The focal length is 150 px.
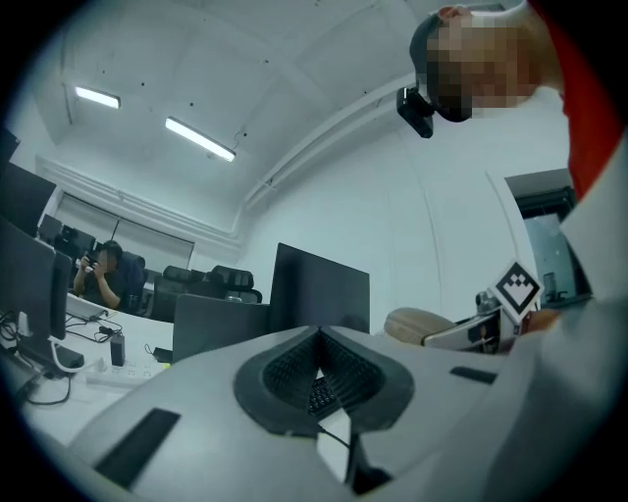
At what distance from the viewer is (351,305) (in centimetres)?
68.8

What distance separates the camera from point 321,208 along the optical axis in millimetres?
1704

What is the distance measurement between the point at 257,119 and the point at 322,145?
1.237 metres

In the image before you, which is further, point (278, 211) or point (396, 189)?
point (278, 211)

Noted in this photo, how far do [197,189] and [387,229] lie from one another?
134.29 inches

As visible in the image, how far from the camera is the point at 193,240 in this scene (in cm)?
266.3

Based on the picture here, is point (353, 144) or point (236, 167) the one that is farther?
point (236, 167)

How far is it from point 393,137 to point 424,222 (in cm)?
105.9

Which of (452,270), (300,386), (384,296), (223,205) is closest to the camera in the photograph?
(300,386)

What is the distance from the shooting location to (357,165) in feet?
4.894

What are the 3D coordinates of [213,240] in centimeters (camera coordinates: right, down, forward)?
(-221.2, -21.8, 285.1)

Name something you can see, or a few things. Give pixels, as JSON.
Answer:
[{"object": "glasses case", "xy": [424, 324]}]

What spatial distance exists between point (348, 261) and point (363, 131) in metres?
1.723

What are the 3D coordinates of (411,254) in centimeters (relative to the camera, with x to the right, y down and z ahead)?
(66.9, 2.6, 91.8)

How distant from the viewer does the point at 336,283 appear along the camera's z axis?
636 millimetres

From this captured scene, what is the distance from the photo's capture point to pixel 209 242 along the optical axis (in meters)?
2.826

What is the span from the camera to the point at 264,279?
2.144 meters

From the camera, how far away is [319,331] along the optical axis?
0.100 metres
